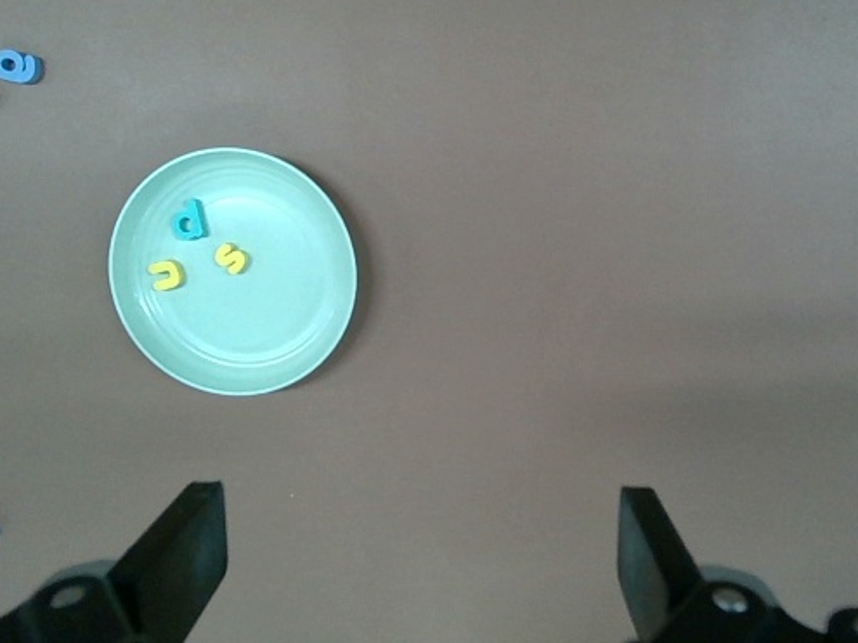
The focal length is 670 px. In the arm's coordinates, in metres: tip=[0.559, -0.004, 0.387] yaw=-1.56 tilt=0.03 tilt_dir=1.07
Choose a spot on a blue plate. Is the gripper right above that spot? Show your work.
Blue plate: at (247, 333)
Going straight down, the gripper lands at: (469, 283)
Gap right in the image: about -0.183 m
Gap up in the image: about -0.040 m
Image right, in the arm's axes = (cos(yaw), sin(yaw)) = (cos(-1.56), sin(-1.56)) = (0.011, -1.000)
Image up, in the arm's axes = (-sin(yaw), cos(yaw)) = (1.000, 0.011)
Move = gap right * image right + gap up * image up = -0.183 * (0.011, -1.000) + (-0.040) * (1.000, 0.011) = (-0.042, 0.183) m
Goal = tip + move = (0.559, -0.004) + (-0.042, 0.183) = (0.517, 0.179) m
Length of the move = sqrt((-0.042)^2 + 0.183^2) = 0.188 m
Lined up (within 0.02 m)? 0.188 >= 0.02, so no
